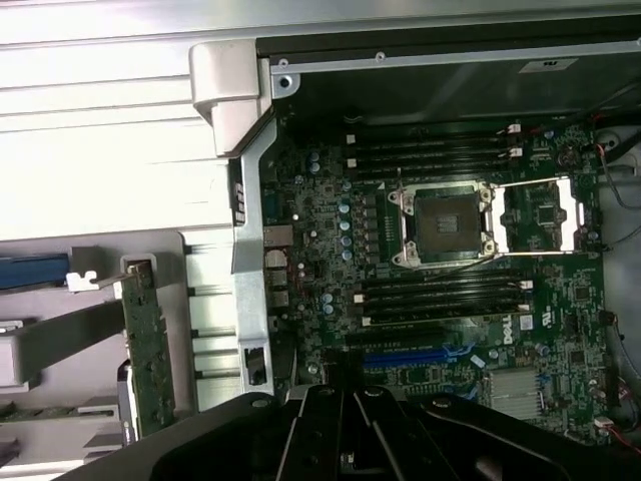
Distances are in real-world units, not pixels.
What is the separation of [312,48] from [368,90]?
0.06 metres

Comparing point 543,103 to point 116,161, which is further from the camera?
point 116,161

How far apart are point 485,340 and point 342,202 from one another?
0.590 ft

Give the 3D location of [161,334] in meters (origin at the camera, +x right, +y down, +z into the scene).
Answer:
(-0.136, 0.077, 0.339)

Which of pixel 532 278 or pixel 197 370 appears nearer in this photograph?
pixel 532 278

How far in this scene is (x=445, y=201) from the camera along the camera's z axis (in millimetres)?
350

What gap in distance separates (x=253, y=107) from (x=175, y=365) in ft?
0.88

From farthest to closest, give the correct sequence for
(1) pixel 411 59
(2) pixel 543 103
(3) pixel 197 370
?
(3) pixel 197 370 → (2) pixel 543 103 → (1) pixel 411 59

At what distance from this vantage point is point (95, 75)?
363 millimetres

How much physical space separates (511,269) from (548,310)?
0.05 m

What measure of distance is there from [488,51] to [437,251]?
0.586 ft

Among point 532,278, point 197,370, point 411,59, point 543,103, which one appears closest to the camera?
point 411,59

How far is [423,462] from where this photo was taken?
0.07m

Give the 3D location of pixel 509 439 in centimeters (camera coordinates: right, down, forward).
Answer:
(4.1, 4.2, 8.4)

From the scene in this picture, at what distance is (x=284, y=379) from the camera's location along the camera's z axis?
0.822 feet

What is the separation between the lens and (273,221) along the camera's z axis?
34.1cm

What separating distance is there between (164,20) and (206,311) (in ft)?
0.90

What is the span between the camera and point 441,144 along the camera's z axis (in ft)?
1.14

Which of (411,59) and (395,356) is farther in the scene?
(395,356)

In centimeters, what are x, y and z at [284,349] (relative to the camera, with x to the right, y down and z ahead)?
(-2.7, 8.2, 31.1)

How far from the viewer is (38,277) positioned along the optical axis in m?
0.29

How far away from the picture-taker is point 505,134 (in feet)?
1.12

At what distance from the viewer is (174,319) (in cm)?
36.7
